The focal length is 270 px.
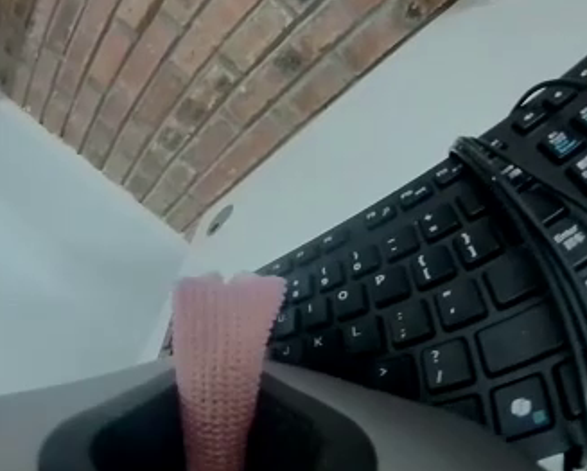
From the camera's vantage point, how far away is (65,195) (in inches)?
16.18

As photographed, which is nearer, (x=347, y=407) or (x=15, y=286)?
(x=347, y=407)

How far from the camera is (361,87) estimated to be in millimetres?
356

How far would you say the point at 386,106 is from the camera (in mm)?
273

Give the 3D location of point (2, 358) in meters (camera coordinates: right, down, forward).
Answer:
(-0.477, 0.225, 0.272)

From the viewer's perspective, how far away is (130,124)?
0.417 meters

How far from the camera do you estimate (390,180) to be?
0.205m

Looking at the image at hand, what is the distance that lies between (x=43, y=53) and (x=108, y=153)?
0.245 m

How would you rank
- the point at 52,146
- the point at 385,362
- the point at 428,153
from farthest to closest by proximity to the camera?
the point at 52,146
the point at 428,153
the point at 385,362

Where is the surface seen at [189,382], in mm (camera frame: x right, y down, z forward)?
(-28, 43, 70)

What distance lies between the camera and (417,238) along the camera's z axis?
4.79 inches

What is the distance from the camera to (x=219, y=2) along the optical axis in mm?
302

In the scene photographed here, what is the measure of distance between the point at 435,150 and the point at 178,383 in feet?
0.678

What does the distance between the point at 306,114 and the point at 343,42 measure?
120 mm

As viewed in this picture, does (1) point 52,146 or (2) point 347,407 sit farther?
(1) point 52,146

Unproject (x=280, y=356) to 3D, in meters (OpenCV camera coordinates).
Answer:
(-0.004, 0.061, 0.133)

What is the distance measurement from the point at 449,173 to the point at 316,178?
174 mm

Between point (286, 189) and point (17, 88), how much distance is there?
2.026ft

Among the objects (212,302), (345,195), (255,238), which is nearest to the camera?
(212,302)

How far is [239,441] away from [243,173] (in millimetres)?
450

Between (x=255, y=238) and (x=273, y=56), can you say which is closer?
(x=255, y=238)

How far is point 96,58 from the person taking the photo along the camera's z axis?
33.2 cm

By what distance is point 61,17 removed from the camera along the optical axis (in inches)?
10.76
